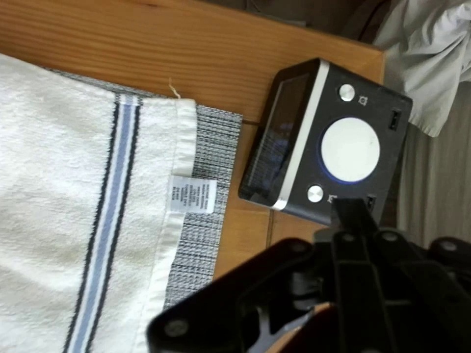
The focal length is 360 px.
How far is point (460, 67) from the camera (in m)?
0.477
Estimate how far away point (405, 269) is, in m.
0.102
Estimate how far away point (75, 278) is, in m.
0.234
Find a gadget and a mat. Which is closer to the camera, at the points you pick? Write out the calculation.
Gadget: at (319, 140), depth: about 21.0 cm
Mat: at (213, 157), depth: about 26.0 cm
Depths: 21.0 < 26.0
Closer to the camera: gadget
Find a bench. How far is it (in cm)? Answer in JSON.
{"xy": [204, 54], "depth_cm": 25.6}
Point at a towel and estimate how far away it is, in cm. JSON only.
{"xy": [57, 196], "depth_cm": 23.0}
